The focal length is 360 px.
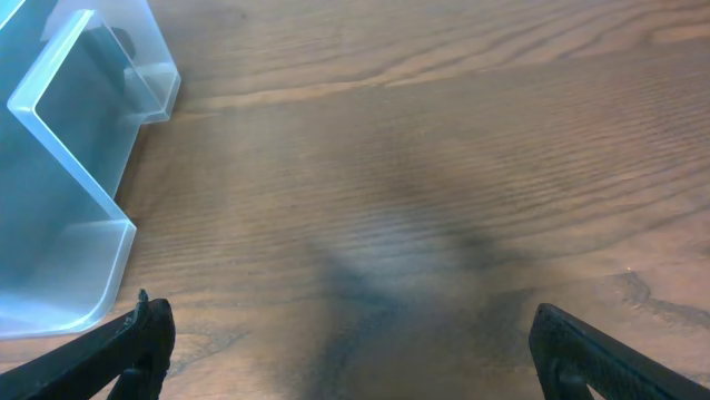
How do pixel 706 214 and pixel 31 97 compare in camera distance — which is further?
pixel 706 214

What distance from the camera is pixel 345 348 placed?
187mm

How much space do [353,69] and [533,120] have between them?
0.497 feet

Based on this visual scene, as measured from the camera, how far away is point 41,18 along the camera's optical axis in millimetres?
188

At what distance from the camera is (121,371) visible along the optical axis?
7.6cm

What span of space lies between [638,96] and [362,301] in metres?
0.25

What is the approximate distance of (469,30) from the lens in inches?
12.92

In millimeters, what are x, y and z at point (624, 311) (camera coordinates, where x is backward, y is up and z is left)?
(-184, -57, -138)

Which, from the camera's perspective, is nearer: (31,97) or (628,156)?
(31,97)

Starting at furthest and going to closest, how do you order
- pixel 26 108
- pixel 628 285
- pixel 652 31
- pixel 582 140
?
pixel 652 31
pixel 582 140
pixel 628 285
pixel 26 108

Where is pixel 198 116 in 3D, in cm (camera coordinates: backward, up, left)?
(-29.9, 7.0, 13.1)

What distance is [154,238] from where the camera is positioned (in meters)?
0.24

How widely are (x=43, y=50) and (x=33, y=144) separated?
0.05 metres

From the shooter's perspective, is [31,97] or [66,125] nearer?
[31,97]

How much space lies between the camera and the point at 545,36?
0.31 meters

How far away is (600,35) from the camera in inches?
12.14

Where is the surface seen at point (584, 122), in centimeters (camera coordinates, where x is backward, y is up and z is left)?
(-25.7, 5.6, -16.4)

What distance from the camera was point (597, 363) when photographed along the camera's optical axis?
2.80 inches

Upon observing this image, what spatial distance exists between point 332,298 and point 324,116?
14.6 centimetres

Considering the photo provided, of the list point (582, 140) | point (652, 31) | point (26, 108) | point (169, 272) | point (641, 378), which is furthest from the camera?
point (652, 31)

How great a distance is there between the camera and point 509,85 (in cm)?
28.4

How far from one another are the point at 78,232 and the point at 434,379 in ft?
0.77

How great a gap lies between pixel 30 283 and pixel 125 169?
0.339 feet
